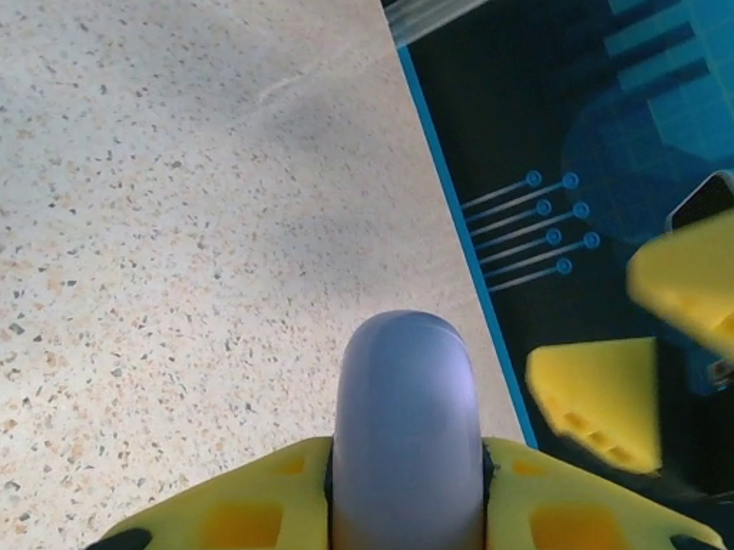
Q1. What's the camera's distance to the point at <255, 17>? Report lengths in inches. Round it.
A1. 16 in.

Q2. Is the case at pixel <404, 426> more remote from the camera than the point at <505, 80>? Reply YES or NO.
A2. NO.

Q3. Let me know the depth of the point at <258, 338>. Report lengths in inches. Round it.
A3. 12 in.

Q4. Taking 5 in as the threshold, is the point at <435, 536> beyond it from the camera? Reply YES or NO.
A4. NO.

Q5. What depth does the camera see the point at <529, 295> at? Report lengths in inches. Round it.
A5. 26 in.

Q6. How far does the point at <344, 418> lie from the point of view of this shot? Report lengths in inches. Round it.
A6. 3 in.

